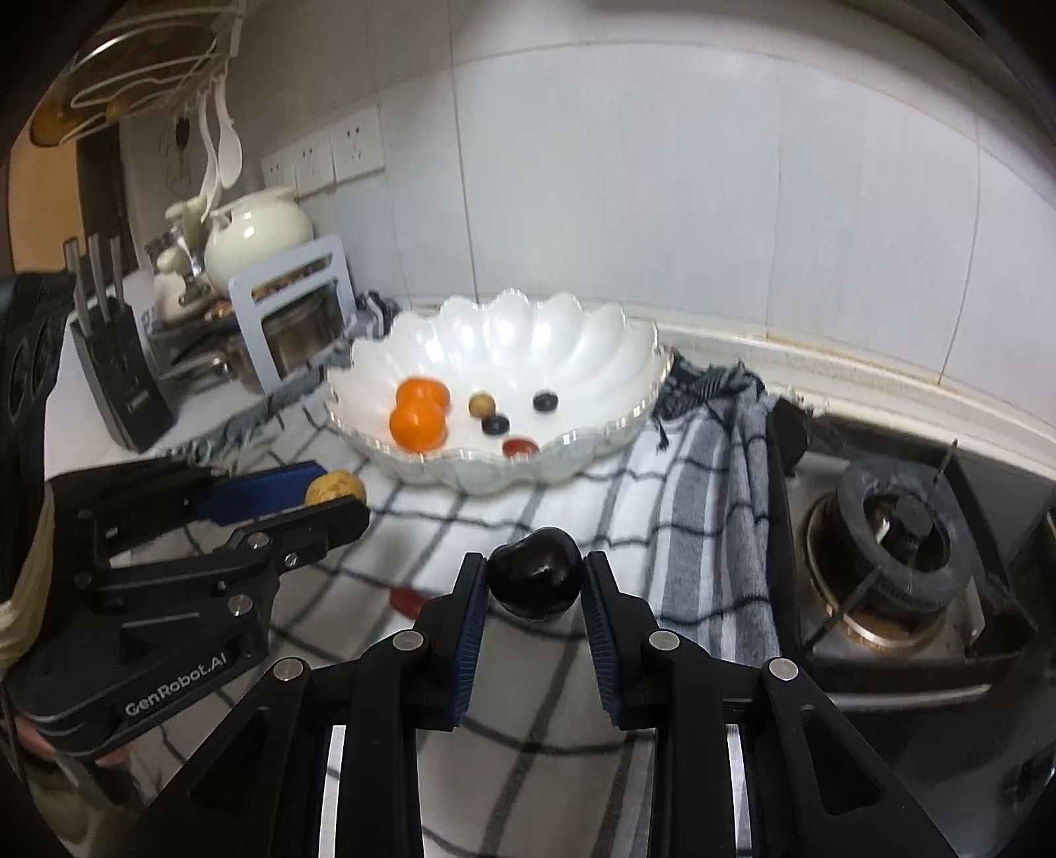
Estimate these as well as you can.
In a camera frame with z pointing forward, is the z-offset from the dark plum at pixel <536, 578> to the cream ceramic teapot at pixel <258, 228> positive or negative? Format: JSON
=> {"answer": "positive"}
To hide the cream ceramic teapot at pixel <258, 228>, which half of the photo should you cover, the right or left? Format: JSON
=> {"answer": "left"}
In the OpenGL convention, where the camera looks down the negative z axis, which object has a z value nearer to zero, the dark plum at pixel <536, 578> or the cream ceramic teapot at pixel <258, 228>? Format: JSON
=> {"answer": "the dark plum"}
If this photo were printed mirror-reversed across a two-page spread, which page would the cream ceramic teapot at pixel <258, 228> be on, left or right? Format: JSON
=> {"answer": "right"}
